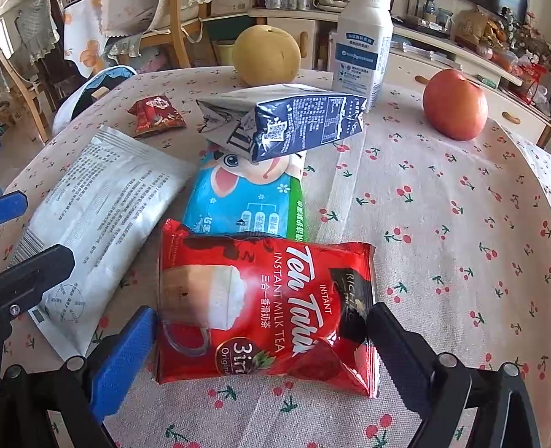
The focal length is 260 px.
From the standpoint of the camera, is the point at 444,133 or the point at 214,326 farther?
the point at 444,133

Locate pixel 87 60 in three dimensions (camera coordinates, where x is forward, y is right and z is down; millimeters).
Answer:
(844, -917, -832)

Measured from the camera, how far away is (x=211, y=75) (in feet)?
1.055

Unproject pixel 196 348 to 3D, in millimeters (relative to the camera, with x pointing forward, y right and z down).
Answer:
(90, -31, 48)

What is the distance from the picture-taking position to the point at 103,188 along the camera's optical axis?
0.433ft

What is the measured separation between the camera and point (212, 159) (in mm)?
152

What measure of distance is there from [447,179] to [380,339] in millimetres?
163

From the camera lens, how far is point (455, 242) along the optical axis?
0.474ft

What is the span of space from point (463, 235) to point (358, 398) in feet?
0.423

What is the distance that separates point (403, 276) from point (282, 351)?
0.084m

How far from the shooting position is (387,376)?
0.100 m

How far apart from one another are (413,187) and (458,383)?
15.3cm

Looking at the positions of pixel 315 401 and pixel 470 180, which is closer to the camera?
pixel 315 401

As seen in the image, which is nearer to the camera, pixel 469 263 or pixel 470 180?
pixel 469 263

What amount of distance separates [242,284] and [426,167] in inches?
7.14

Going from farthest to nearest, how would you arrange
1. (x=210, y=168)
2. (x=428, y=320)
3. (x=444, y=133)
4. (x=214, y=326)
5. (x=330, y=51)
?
(x=330, y=51)
(x=444, y=133)
(x=210, y=168)
(x=428, y=320)
(x=214, y=326)

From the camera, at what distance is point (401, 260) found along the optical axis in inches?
5.46

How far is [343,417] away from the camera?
0.090m

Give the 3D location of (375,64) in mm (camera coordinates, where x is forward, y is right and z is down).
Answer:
(199, 96, -151)

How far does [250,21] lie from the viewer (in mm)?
1067

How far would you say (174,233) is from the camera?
11.8 centimetres

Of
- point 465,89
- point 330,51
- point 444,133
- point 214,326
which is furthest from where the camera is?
point 330,51

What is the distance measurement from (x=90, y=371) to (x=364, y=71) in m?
0.285
